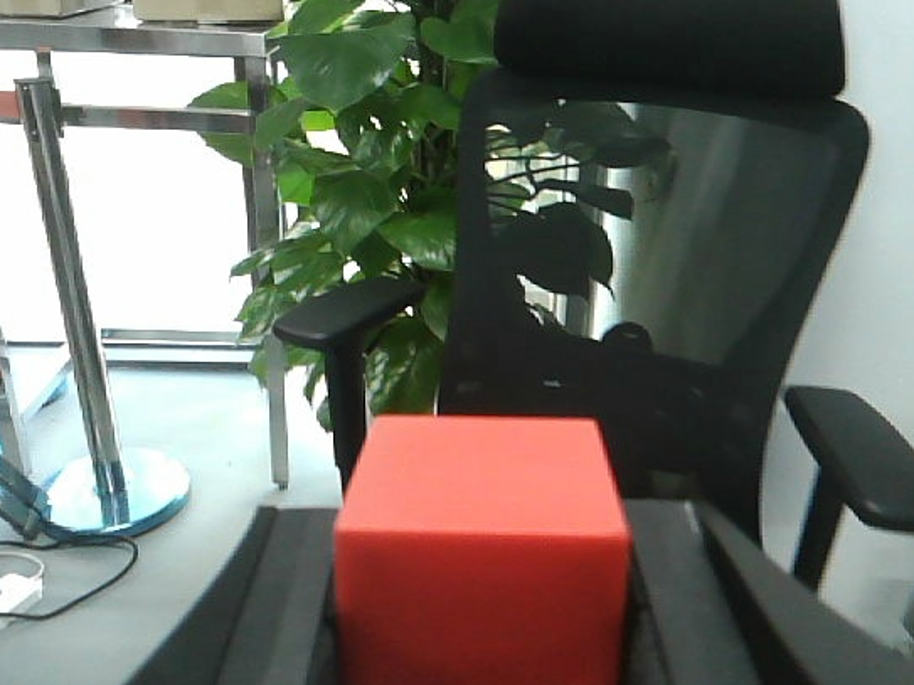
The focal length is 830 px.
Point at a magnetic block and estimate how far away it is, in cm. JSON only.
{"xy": [480, 588], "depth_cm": 8.4}
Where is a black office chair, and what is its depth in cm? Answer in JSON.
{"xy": [657, 276], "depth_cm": 103.9}
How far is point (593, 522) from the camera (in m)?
0.085
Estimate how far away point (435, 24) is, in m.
1.273
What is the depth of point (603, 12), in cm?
95.9
